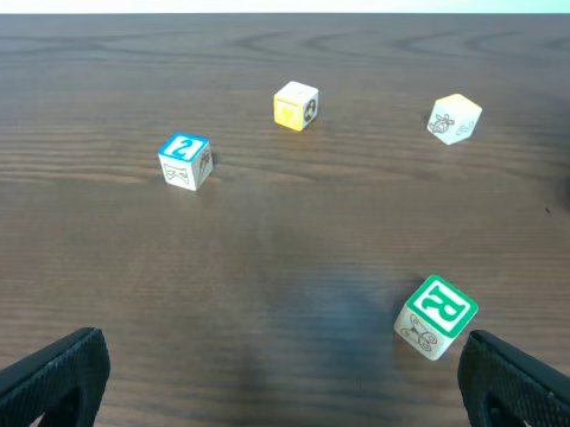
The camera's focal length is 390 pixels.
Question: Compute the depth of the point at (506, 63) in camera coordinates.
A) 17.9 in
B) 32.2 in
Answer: A

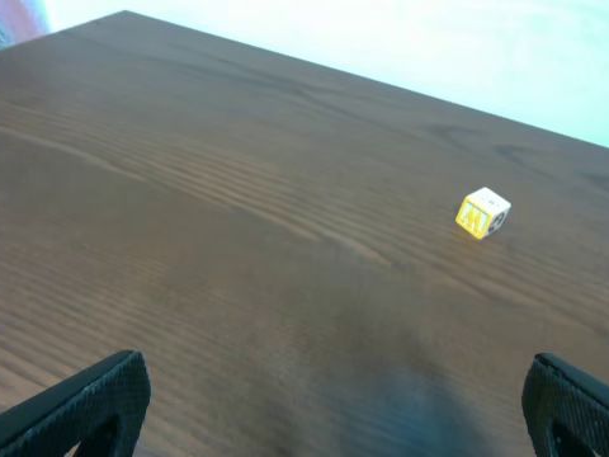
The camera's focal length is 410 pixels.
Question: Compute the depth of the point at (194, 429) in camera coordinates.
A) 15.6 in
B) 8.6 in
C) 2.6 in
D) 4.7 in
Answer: B

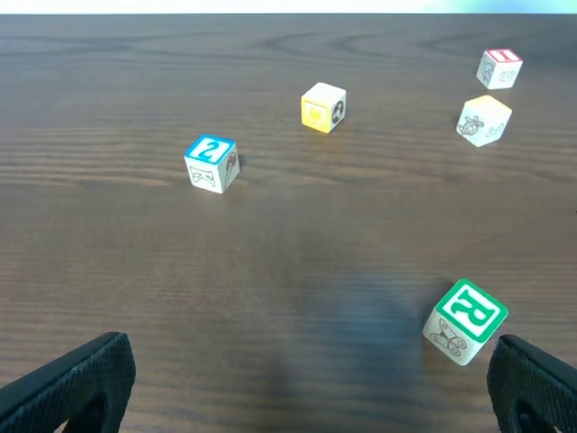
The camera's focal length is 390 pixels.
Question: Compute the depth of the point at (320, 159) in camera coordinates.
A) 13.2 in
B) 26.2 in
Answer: A

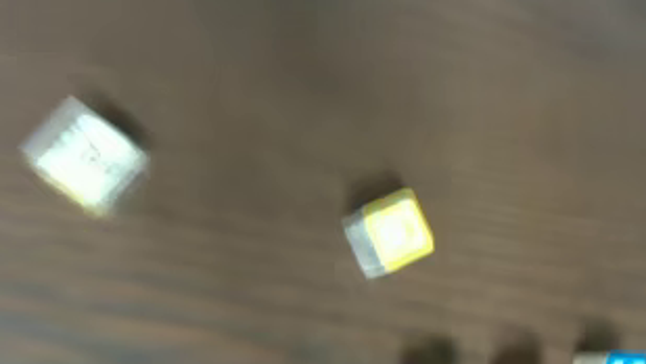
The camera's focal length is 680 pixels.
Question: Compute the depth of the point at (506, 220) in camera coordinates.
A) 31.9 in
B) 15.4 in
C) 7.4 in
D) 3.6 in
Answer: B

